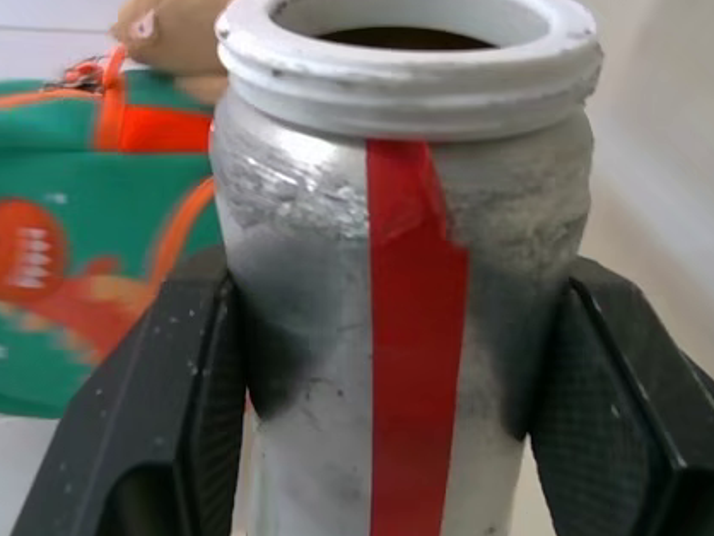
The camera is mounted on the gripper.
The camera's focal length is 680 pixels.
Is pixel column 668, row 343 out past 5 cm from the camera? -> Yes.
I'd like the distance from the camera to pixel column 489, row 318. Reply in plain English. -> The camera is separated from pixel column 489, row 318 by 7.1 cm.
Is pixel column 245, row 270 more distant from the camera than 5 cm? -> Yes.
